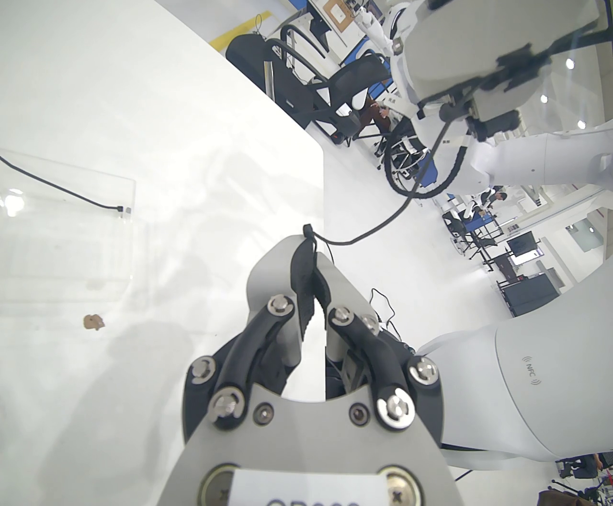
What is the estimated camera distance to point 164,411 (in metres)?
0.164

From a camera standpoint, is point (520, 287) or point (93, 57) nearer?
point (93, 57)

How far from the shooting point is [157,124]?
11.16 inches

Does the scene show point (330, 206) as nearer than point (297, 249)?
No

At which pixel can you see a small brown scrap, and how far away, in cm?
(94, 322), 16.2 cm

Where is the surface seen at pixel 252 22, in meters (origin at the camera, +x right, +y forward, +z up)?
(-0.752, 2.722, 2.922)

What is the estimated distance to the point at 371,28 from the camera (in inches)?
73.63

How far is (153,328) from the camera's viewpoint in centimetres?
18.5

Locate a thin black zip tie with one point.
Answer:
(307, 229)

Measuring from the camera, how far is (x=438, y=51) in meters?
0.075

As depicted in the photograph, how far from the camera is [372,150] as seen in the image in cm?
383.3

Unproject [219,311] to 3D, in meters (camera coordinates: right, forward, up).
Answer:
(-0.093, 0.229, -0.059)

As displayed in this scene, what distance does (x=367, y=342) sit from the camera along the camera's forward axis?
0.077 metres

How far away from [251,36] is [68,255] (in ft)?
4.213

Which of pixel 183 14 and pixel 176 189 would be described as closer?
pixel 176 189

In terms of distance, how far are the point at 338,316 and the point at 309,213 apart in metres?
0.362

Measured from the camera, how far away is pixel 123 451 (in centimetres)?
13.9

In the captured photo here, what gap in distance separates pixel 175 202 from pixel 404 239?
3.037m

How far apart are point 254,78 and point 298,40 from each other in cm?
96.5
